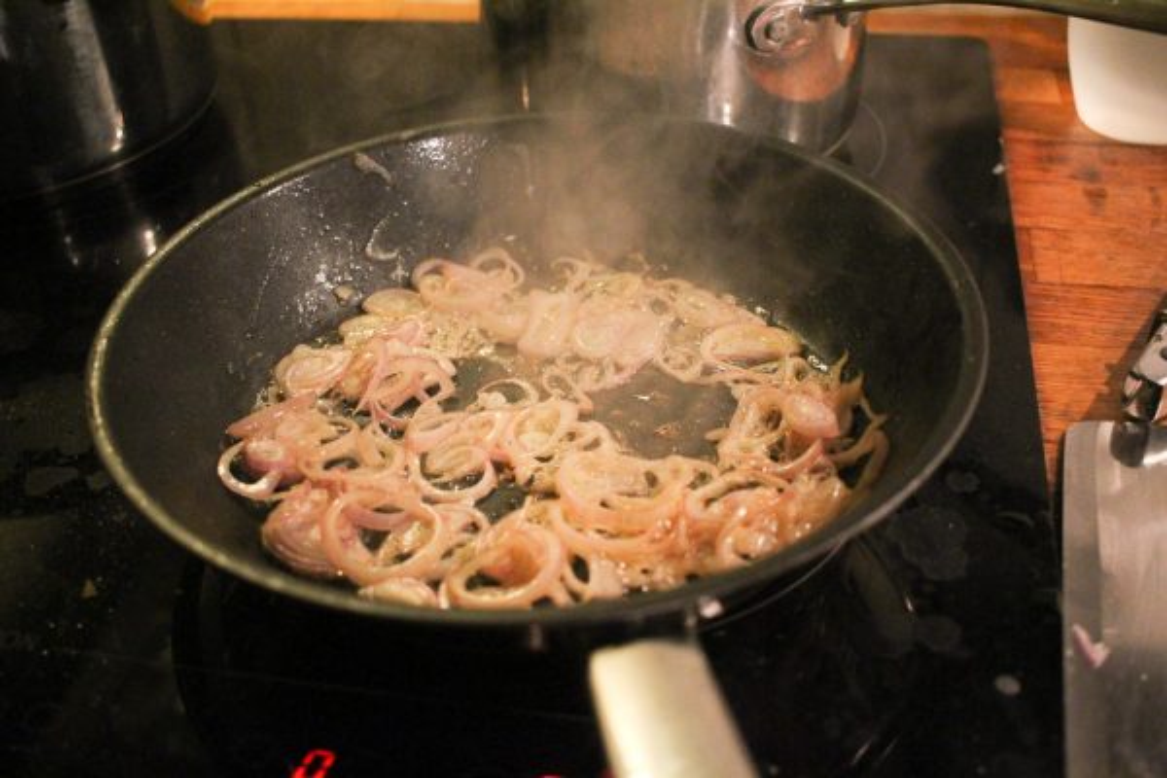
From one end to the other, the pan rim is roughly 0.251 m.
